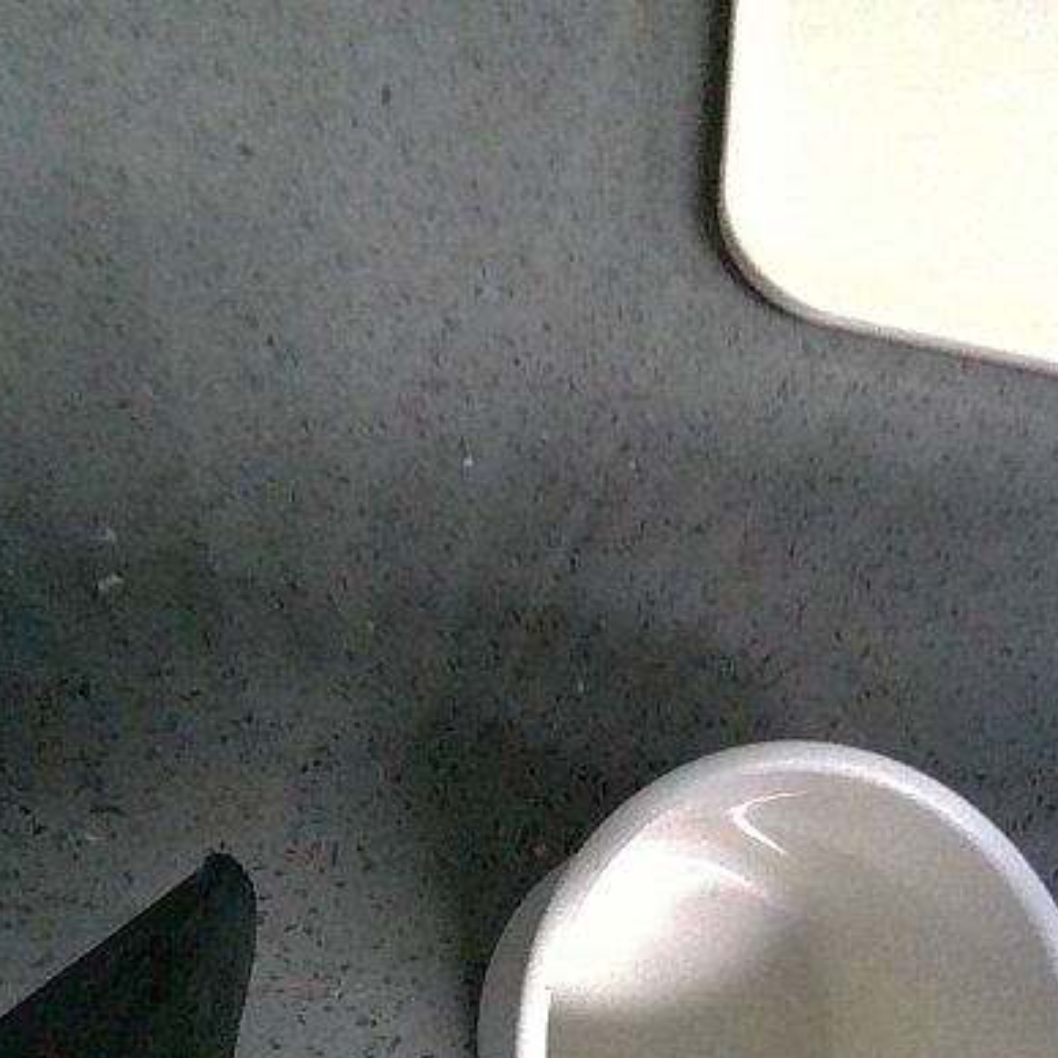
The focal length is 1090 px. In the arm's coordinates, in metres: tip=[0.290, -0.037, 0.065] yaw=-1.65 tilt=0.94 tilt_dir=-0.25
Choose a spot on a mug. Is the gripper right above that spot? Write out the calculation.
Mug: pixel (792, 1048)
Spot straight below the gripper: (544, 976)
Gap right in the picture ≈ 0.075 m
Gap up in the picture ≈ -0.002 m
Picture right, in the arm's axes = (cos(yaw), sin(yaw)) = (cos(-1.65), sin(-1.65)) = (-0.079, -0.997)
Picture up, in the arm's axes = (-sin(yaw), cos(yaw)) = (0.997, -0.079)
Move = gap right · picture right + gap up · picture up = 0.075 · (-0.079, -0.997) + (-0.002) · (0.997, -0.079) = (-0.008, -0.075) m
Goal = tip + move = (0.290, -0.037) + (-0.008, -0.075) = (0.282, -0.112) m
Length of the move = √((-0.008)² + (-0.075)²) = 0.075 m
Lined up (within 0.02 m)? 0.075 ≥ 0.02, so no
